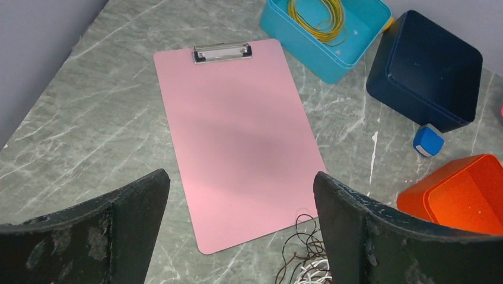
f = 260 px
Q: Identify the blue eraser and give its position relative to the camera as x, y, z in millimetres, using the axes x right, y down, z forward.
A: (319, -8, 454)
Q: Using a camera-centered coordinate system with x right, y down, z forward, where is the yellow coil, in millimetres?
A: (142, -209, 480)
